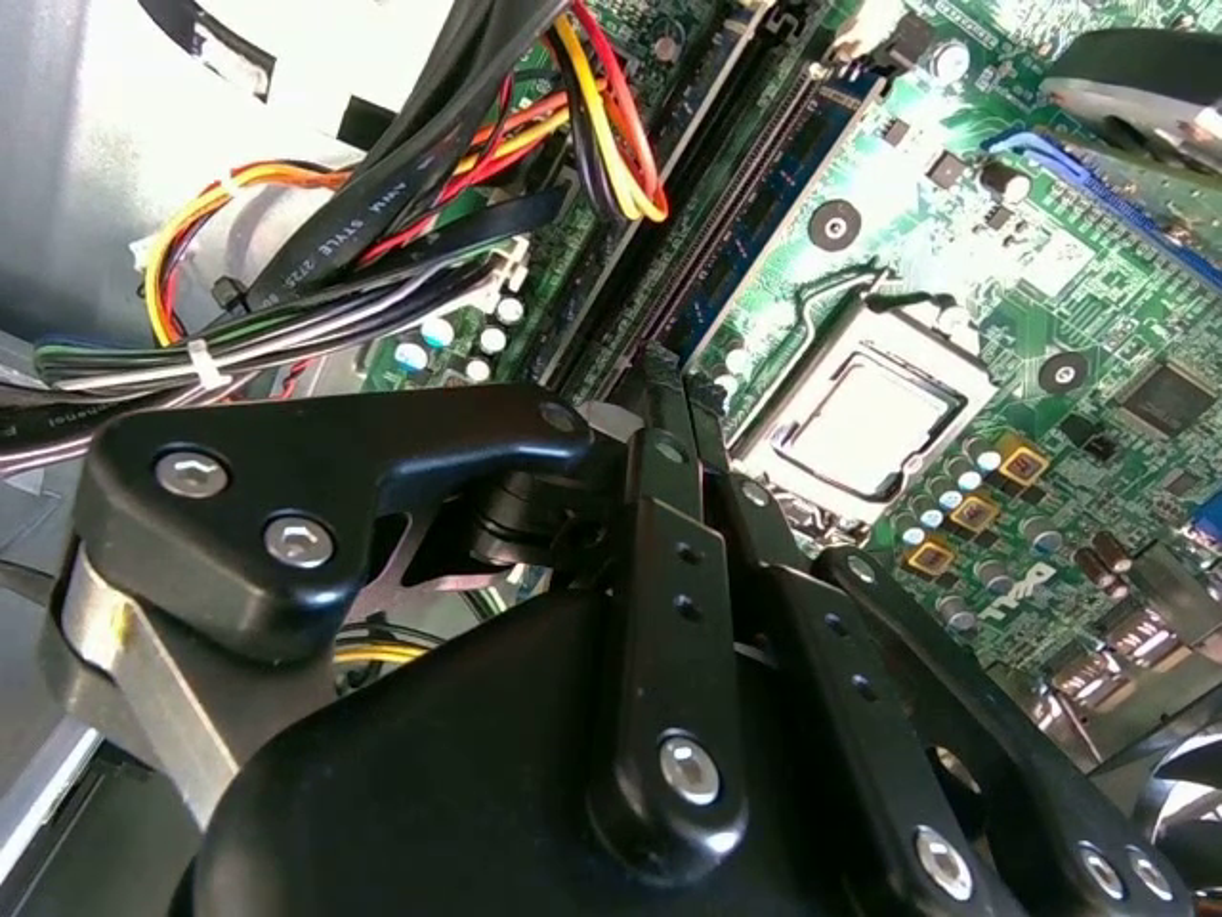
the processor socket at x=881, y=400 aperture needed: 5.4 centimetres
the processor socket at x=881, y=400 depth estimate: 19.0 centimetres
